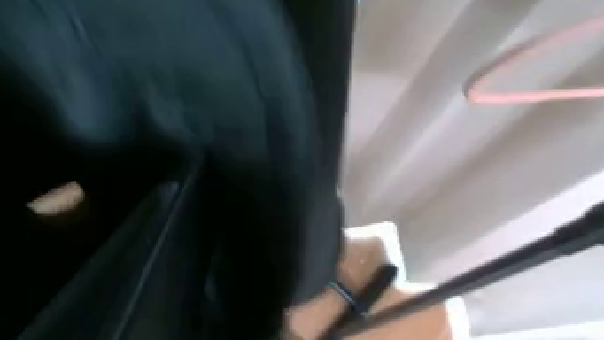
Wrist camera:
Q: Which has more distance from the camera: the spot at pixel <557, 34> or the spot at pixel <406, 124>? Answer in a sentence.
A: Out of the spot at pixel <406, 124> and the spot at pixel <557, 34>, the one further from the camera is the spot at pixel <406, 124>.
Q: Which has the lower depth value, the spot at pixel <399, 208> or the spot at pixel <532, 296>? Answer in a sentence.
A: Of the spot at pixel <399, 208> and the spot at pixel <532, 296>, the one in front from the camera's view is the spot at pixel <532, 296>.
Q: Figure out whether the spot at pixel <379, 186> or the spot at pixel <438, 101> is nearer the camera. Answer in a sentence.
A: Depth-wise, of the spot at pixel <438, 101> and the spot at pixel <379, 186>, the nearer is the spot at pixel <438, 101>.
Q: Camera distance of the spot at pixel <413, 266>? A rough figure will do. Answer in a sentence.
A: The distance from the camera to the spot at pixel <413, 266> is 117cm.
